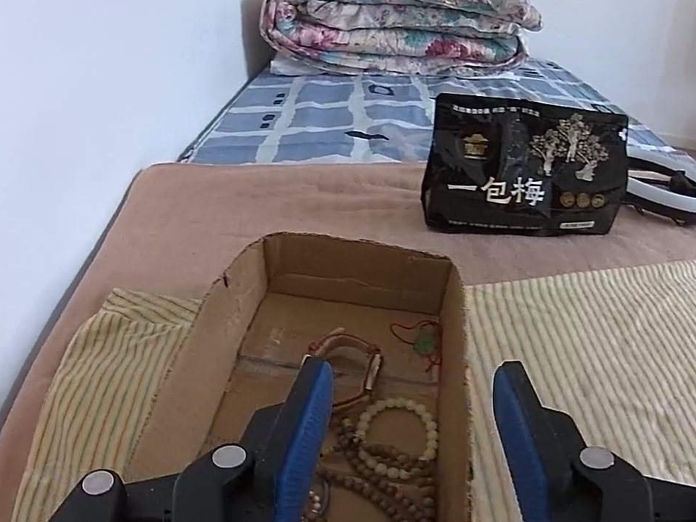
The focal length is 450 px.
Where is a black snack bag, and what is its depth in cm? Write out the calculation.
Pixel: (522, 176)
Edge pixels: (520, 230), (531, 99)
Span in the image = √((531 − 520)² + (230 − 99)²) = 131 px
True span ≈ 14.7 cm
Depth = focal length × true span / span in the image = 450 × 14.7 / 131 = 50.5 cm
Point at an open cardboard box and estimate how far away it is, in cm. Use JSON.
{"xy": [456, 308], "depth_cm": 32.1}
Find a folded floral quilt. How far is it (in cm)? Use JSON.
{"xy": [401, 18], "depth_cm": 106.0}
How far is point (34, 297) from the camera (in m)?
0.322
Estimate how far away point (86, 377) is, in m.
0.286
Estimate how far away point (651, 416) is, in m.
0.305
